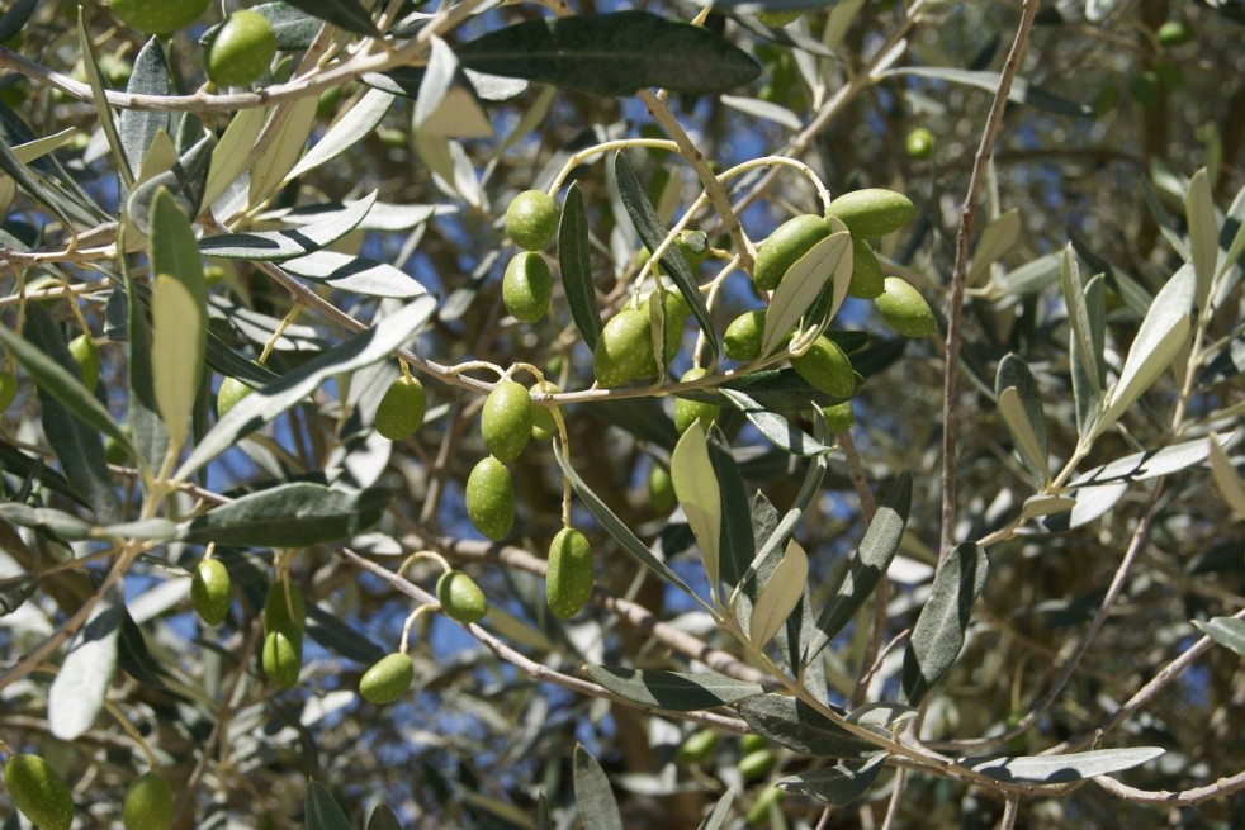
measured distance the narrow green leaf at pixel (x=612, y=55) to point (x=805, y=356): 0.09 m
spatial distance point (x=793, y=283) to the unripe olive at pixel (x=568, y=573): 0.09 m
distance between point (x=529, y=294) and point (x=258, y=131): 0.08 m
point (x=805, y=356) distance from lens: 0.41 m
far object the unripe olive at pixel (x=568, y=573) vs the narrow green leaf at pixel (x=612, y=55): The unripe olive
